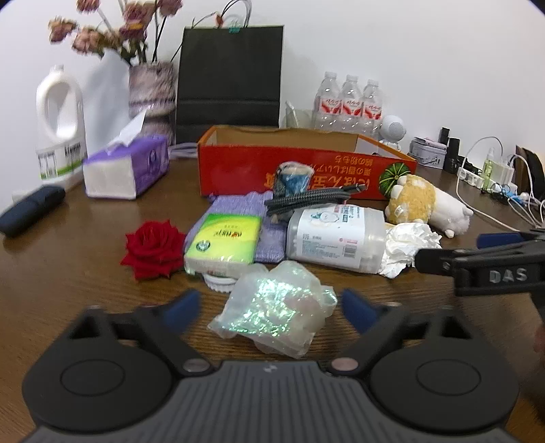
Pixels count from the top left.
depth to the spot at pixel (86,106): 0.611 m
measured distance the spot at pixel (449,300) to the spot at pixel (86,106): 1.012 m
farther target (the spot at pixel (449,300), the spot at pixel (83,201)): The spot at pixel (83,201)
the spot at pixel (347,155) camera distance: 0.326 m
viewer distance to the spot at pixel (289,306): 0.121 m
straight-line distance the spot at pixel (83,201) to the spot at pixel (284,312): 0.375 m
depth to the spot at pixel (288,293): 0.123 m
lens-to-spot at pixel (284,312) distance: 0.119 m
